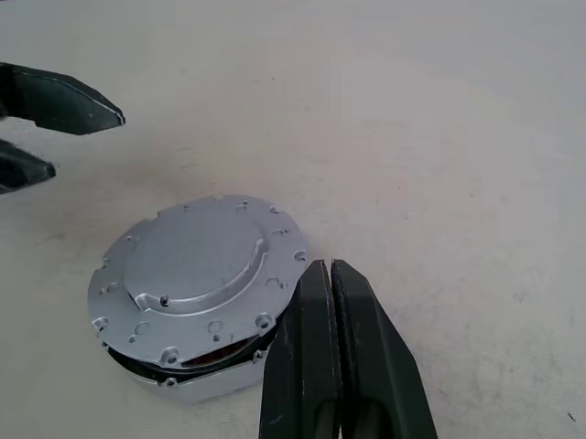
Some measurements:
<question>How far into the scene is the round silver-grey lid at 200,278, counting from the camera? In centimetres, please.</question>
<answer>around 12.5 cm</answer>
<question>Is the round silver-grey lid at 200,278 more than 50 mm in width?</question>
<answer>yep</answer>
